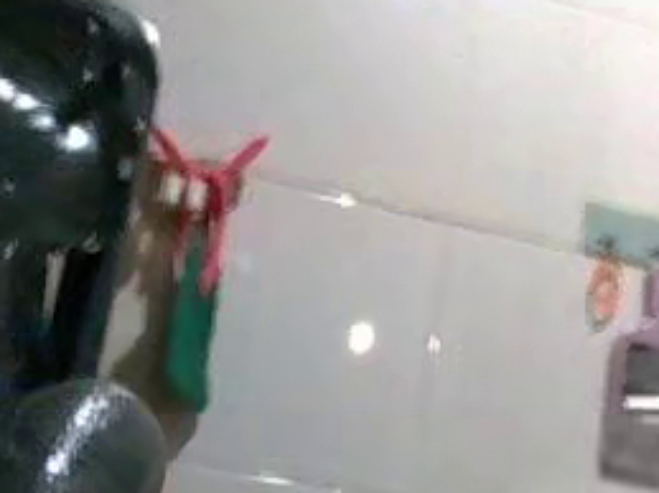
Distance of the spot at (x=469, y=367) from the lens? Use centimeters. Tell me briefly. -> Depth: 100.0 cm.
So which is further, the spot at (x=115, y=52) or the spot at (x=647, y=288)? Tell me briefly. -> the spot at (x=647, y=288)
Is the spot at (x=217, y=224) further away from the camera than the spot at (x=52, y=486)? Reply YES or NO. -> YES
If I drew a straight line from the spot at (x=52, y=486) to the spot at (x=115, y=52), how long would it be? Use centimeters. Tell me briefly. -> Just about 59.8 cm.
